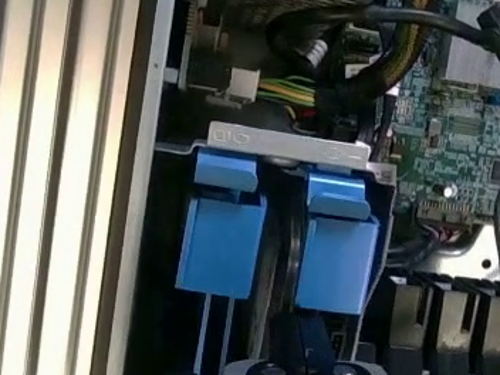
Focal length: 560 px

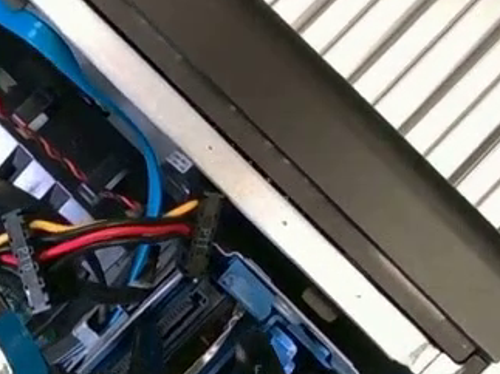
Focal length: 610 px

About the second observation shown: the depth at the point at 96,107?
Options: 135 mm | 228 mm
228 mm
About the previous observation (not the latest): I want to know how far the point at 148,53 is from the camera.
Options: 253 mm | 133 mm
133 mm
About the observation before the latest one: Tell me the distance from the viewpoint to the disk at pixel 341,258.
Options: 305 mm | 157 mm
157 mm
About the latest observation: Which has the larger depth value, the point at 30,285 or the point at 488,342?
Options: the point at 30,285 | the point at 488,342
the point at 488,342
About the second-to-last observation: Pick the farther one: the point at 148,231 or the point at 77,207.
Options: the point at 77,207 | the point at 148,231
the point at 77,207
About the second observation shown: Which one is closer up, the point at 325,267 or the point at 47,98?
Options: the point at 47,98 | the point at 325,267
the point at 325,267
